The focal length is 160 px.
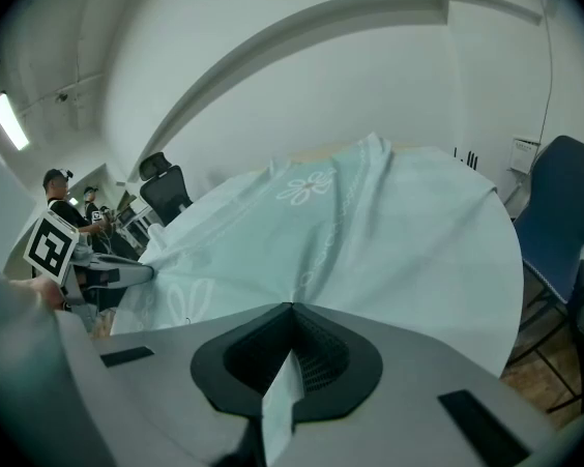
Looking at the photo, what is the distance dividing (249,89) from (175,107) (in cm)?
75.2

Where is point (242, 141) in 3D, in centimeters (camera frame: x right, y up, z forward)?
(-41.5, 76.0, 115.3)

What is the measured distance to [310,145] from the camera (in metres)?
0.996

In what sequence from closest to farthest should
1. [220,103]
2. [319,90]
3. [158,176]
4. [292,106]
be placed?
[319,90] < [292,106] < [220,103] < [158,176]

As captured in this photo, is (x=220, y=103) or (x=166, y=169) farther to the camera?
(x=166, y=169)

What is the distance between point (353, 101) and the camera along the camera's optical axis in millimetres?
704

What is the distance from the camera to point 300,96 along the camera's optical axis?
786mm

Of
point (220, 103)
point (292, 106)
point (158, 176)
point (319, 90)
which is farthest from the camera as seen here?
point (158, 176)

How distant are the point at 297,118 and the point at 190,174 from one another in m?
1.528

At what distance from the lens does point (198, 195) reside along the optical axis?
191.5 cm

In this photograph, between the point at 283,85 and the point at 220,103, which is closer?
the point at 283,85

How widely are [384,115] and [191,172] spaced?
2.025 meters

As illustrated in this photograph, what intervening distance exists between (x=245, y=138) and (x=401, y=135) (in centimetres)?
112.8

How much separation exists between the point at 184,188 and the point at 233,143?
0.722m

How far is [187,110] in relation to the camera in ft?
3.544

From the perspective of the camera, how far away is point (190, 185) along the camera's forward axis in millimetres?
1845

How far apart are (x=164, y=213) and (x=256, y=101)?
1266mm

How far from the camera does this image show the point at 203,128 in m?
1.182

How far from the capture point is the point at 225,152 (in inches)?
50.98

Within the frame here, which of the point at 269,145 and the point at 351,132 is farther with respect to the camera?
the point at 269,145

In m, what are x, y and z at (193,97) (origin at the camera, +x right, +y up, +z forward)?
(-0.882, 1.169, 0.968)

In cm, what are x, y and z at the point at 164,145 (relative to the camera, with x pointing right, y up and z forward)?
(-163.7, 109.0, 150.8)

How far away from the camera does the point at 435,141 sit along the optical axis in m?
0.644
